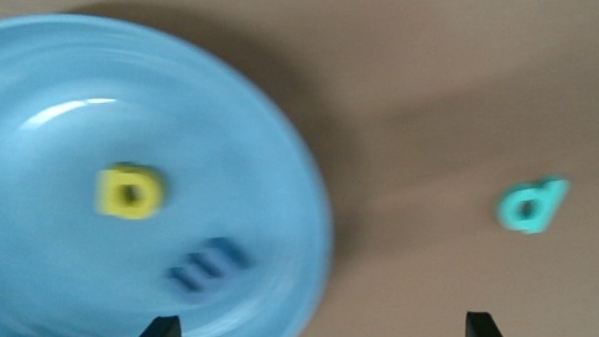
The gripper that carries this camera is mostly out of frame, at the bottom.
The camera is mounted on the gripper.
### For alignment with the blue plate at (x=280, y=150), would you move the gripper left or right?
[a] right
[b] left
b

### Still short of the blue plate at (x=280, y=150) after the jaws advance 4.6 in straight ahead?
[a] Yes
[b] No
b

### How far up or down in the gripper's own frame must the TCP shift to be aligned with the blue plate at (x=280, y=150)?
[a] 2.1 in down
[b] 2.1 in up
b

